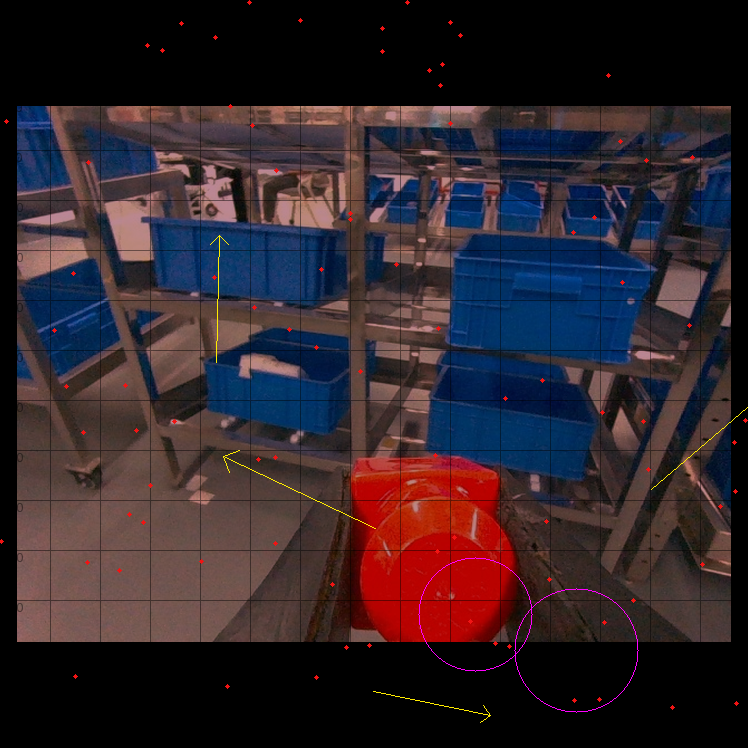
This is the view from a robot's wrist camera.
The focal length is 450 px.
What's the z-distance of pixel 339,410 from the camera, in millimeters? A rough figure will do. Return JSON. {"answer_mm": 1346}
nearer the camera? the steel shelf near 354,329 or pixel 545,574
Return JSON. {"answer": "pixel 545,574"}
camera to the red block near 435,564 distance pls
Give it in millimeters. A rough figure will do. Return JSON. {"answer_mm": 70}
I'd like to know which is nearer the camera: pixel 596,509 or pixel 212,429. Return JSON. {"answer": "pixel 596,509"}
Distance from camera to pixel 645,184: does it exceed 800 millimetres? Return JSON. {"answer": true}
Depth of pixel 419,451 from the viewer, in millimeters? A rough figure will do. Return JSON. {"answer_mm": 1443}
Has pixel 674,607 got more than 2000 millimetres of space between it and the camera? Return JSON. {"answer": false}
